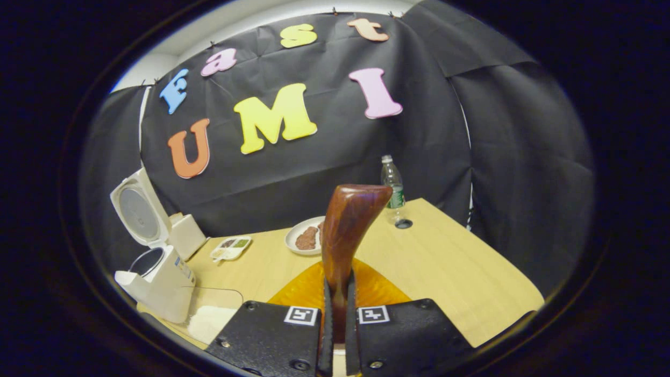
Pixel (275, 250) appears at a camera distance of 48 centimeters.
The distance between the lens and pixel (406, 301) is 6 centimeters.
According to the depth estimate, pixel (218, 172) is 66 centimeters from the camera.
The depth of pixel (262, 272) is 38 centimeters.
